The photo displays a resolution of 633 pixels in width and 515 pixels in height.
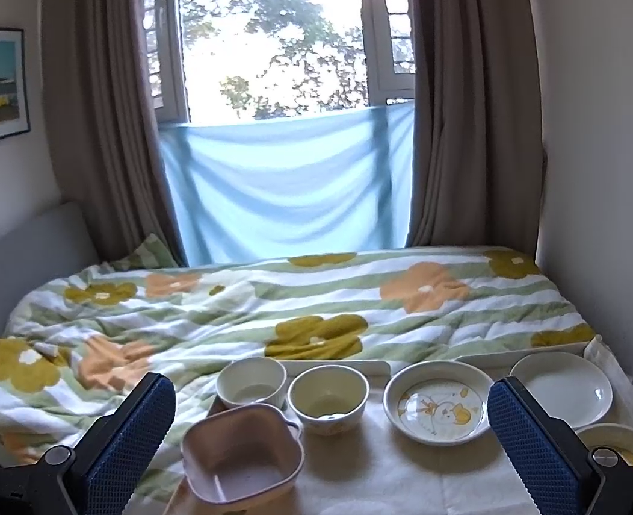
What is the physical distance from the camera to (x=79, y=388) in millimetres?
781

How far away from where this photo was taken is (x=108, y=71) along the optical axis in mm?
1263

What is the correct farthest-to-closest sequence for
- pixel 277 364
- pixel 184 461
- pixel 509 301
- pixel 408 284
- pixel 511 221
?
pixel 511 221 → pixel 408 284 → pixel 509 301 → pixel 277 364 → pixel 184 461

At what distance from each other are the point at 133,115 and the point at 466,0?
1.42 m

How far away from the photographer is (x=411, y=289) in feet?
3.68

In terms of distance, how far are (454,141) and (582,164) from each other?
492 millimetres

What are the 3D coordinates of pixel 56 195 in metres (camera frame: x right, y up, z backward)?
(-1.218, 0.300, -1.401)

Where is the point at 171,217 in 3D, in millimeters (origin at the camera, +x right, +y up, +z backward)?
(-672, 188, -1618)

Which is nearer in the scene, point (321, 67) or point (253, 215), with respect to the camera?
point (321, 67)

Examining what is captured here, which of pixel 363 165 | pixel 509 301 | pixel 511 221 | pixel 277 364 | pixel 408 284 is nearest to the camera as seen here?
pixel 277 364

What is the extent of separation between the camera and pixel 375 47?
1357 millimetres

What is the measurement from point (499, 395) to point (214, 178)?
1635mm

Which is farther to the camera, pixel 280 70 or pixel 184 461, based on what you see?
pixel 280 70

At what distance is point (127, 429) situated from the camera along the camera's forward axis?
7.7cm

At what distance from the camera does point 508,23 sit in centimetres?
106.1

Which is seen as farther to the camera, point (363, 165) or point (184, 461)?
point (363, 165)

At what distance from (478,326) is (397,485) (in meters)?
0.66

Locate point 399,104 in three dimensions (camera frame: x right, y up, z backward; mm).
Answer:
(341, 643, -1427)

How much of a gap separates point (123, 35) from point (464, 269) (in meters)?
1.63

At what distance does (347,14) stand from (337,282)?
3.696 ft

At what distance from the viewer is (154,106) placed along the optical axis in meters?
1.49

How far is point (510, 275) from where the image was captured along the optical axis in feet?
3.68

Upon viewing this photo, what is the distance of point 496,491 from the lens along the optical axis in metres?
0.33
